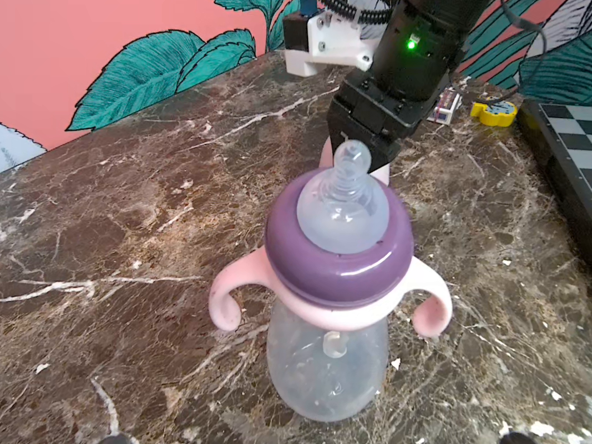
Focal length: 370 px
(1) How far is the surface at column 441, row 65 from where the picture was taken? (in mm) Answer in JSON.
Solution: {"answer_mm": 273}
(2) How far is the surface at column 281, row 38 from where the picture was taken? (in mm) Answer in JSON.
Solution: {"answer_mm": 723}
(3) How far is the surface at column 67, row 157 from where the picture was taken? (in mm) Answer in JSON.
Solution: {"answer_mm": 452}
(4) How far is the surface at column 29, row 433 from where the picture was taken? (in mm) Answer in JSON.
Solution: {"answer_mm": 245}
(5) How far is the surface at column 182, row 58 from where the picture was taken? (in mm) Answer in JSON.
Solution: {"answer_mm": 591}
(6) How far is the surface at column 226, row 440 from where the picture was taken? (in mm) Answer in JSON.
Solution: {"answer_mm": 239}
